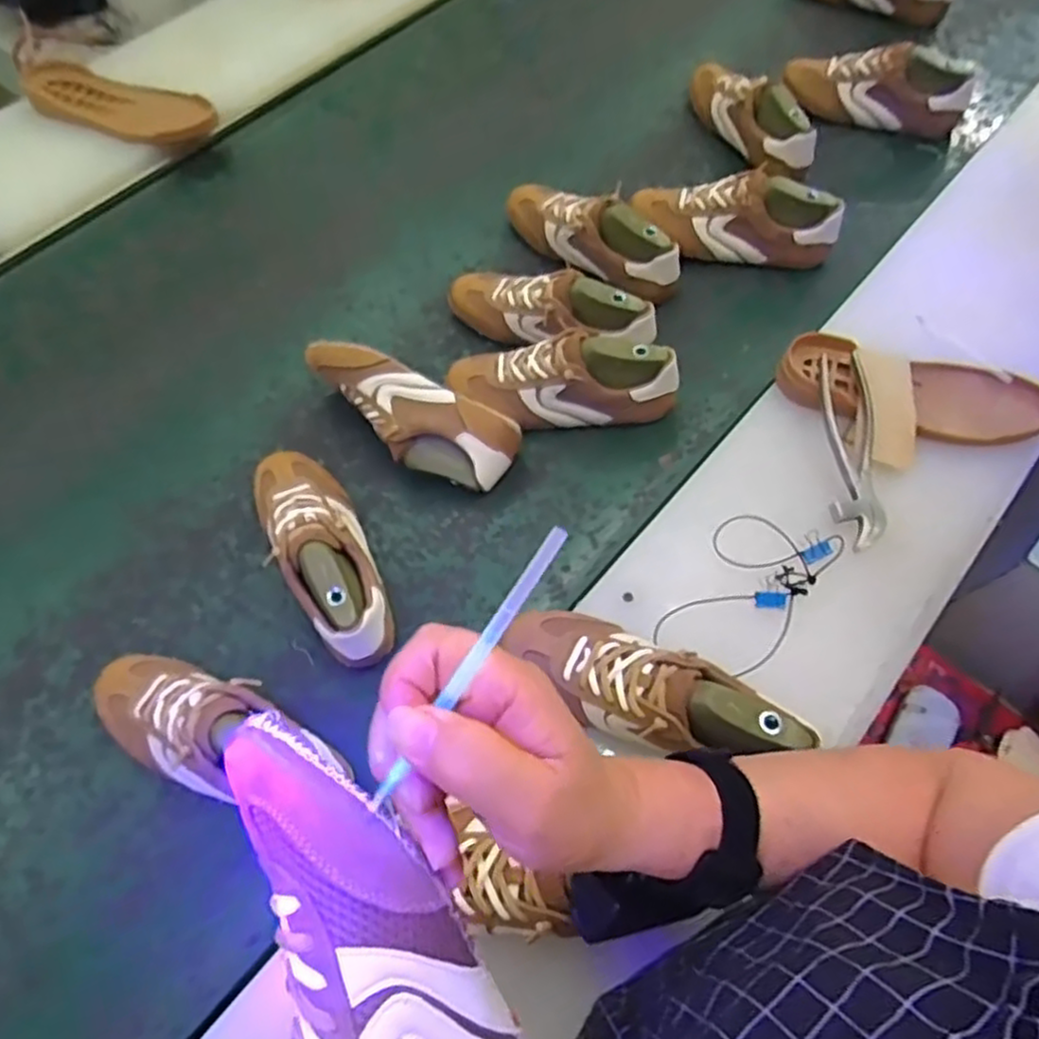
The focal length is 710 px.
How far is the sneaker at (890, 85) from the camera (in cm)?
101.6
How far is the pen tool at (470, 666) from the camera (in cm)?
26.1
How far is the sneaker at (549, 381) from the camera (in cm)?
77.4
